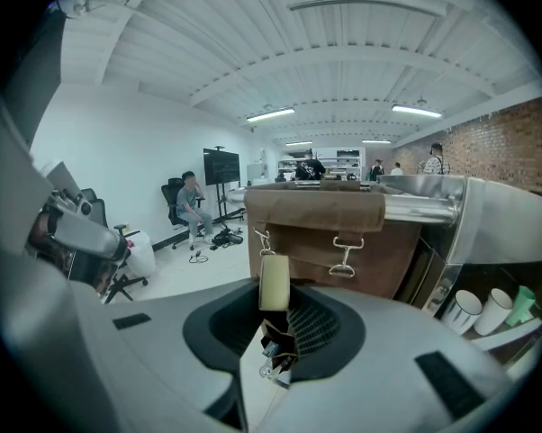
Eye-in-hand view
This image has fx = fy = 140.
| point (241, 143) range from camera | 3.9 m |
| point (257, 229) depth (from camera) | 0.2 m |
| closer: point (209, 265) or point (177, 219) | point (209, 265) |
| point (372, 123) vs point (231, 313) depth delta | 3.0 m |
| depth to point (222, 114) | 3.1 m |
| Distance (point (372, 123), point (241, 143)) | 4.3 m |
